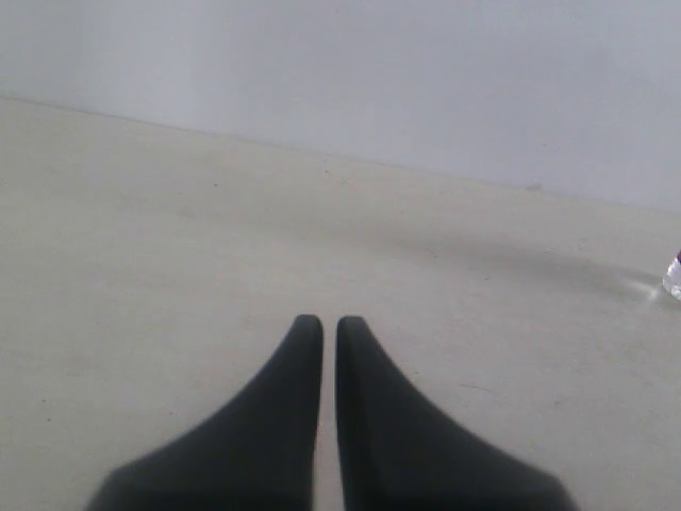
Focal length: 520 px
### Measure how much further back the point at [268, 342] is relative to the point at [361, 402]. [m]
0.300 m

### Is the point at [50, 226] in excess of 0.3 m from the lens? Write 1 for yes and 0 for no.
1

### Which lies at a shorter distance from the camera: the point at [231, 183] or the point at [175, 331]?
The point at [175, 331]

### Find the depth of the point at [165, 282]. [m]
0.415 m

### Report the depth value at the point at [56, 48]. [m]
0.598 m

